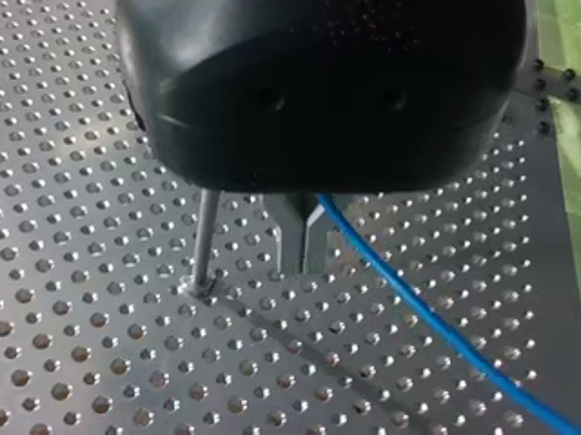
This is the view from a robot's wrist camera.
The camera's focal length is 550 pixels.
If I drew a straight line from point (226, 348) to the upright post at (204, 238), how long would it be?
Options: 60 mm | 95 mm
60 mm
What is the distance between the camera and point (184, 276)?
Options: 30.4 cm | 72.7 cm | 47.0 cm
30.4 cm
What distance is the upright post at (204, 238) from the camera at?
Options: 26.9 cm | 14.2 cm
26.9 cm
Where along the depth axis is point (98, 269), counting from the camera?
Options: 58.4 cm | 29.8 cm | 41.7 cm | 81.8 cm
29.8 cm
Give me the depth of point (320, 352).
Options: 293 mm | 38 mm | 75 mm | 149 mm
293 mm
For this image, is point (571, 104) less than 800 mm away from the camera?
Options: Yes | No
Yes
